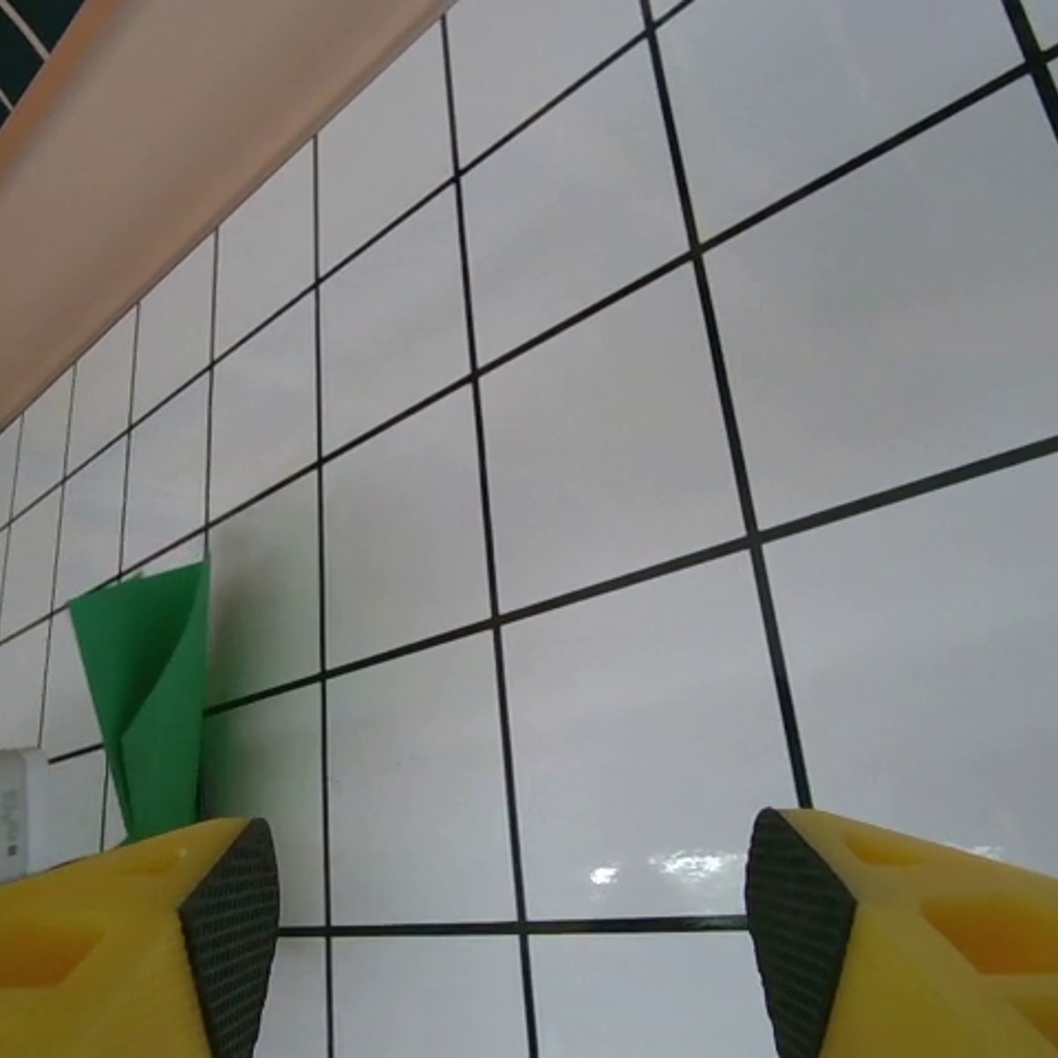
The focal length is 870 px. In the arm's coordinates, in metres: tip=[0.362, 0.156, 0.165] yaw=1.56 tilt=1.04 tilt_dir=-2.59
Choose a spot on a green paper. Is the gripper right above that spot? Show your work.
Green paper: at (153, 697)
Spot straight below the gripper: (961, 852)
Error right in the image ≈ -0.303 m
Error up in the image ≈ 0.070 m
Image right, in the arm's axes = (cos(yaw), sin(yaw)) = (cos(1.56), sin(1.56)) = (0.011, 1.000)
Image up, in the arm's axes = (-sin(yaw), cos(yaw)) = (-1.000, 0.011)
Move = error right × image right + error up × image up = -0.303 × (0.011, 1.000) + 0.070 × (-1.000, 0.011) = (-0.073, -0.302) m
New position = tip + move = (0.362, 0.156) + (-0.073, -0.302) = (0.289, -0.146) m
Length of the move = √((-0.073)² + (-0.302)²) = 0.311 m
Lined up (within 0.02 m)? 0.311 ≥ 0.02, so no
